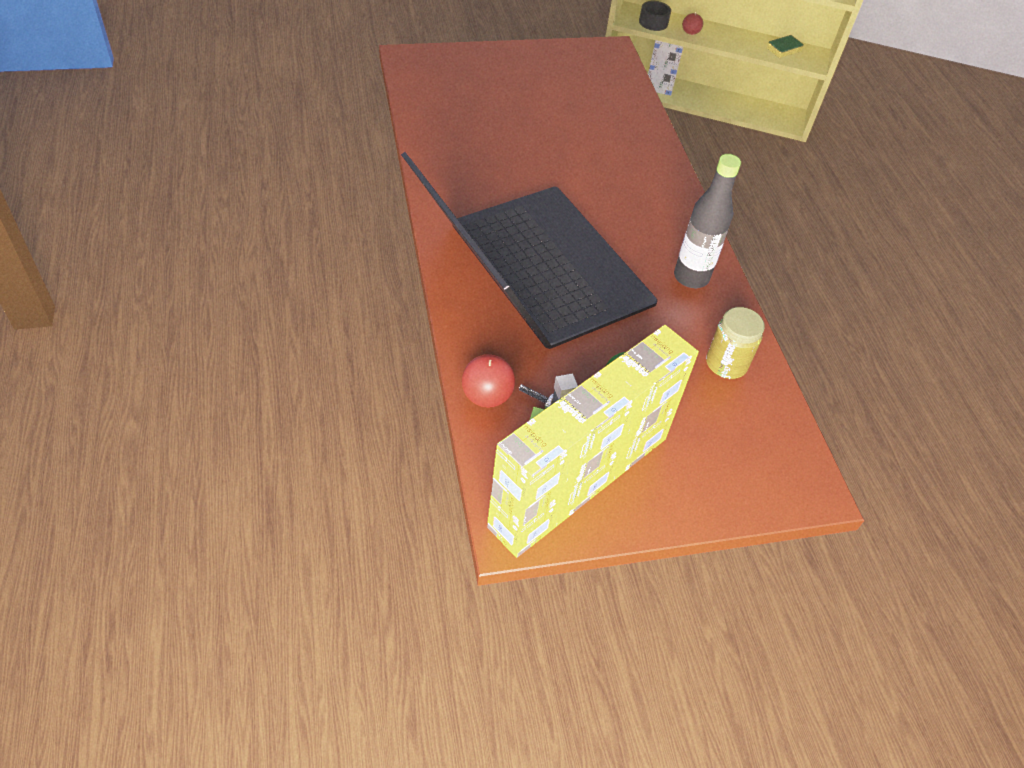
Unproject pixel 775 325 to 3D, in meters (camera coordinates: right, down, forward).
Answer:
(0.713, -0.158, 2.444)

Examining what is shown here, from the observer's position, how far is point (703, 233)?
4.492 ft

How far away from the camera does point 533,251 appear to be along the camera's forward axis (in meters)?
1.462

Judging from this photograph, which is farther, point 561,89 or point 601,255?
point 561,89

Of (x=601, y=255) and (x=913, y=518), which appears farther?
(x=913, y=518)

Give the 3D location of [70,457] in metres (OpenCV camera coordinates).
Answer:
(-0.987, 0.164, 2.020)

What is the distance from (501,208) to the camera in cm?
152.1

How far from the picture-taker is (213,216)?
2.529 meters

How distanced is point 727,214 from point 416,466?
101.1 cm

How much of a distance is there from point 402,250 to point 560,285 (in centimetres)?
116.9

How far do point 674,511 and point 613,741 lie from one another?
2.443 ft

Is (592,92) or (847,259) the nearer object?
(592,92)

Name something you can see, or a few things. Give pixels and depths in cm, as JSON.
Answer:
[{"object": "laptop", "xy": [550, 264], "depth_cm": 144.7}, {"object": "bottle", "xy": [708, 227], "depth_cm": 135.7}]

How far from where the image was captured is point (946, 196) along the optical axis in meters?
2.848

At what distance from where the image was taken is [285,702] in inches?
68.09

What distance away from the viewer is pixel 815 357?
2.384 metres

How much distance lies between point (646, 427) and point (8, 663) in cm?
135.9

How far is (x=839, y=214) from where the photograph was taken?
2752mm
